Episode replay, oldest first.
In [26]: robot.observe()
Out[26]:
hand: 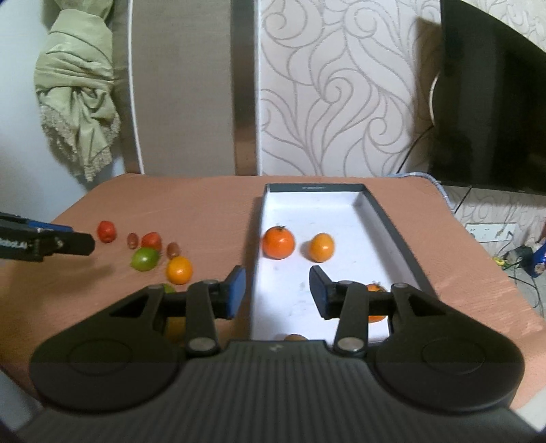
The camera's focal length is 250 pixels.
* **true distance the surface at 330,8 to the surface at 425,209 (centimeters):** 52.5
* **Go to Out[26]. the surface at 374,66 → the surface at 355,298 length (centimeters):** 64.2
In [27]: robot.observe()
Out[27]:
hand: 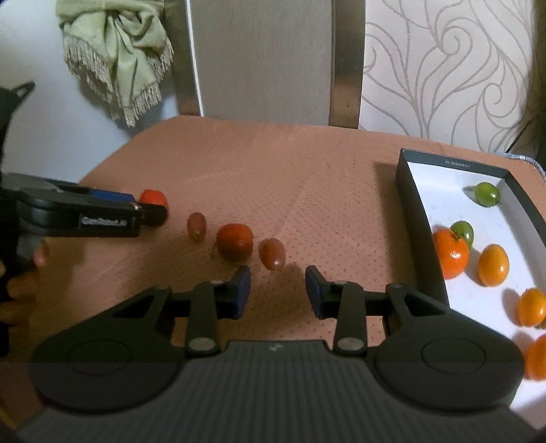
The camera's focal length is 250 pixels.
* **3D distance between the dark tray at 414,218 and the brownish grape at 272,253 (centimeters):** 12.7
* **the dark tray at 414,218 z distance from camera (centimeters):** 20.0
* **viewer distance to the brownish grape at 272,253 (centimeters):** 19.1
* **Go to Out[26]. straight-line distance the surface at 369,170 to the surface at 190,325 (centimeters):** 68.4
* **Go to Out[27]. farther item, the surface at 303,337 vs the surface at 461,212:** surface at 461,212
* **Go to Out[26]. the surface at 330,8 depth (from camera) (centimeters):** 46.8
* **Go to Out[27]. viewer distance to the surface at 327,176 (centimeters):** 29.3
